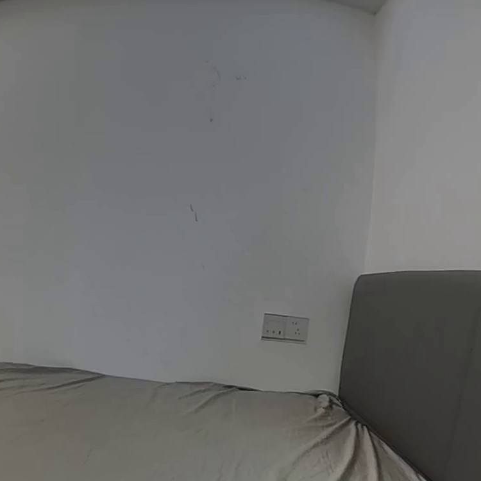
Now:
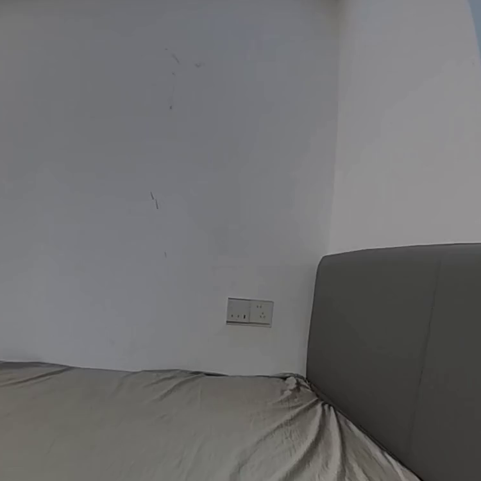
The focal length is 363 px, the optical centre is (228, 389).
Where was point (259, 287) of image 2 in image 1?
[295, 304]
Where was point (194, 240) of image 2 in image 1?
[232, 254]
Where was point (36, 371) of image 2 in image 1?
[68, 377]
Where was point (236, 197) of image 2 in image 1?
[276, 213]
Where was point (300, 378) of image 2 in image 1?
[332, 396]
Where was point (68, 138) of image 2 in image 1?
[108, 145]
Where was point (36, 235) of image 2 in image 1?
[74, 241]
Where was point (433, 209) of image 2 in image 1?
[475, 233]
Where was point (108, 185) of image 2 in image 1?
[147, 195]
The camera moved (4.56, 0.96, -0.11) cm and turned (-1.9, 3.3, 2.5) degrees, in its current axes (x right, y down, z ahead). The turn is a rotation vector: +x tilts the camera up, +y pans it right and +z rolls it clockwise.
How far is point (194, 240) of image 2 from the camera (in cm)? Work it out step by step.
Match in image 1: (232, 254)
Lens distortion: too large to triangulate
Estimated depth ≈ 126.8 cm
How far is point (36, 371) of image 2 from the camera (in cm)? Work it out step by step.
Match in image 1: (68, 377)
Lens distortion: too large to triangulate
Estimated depth ≈ 122.3 cm
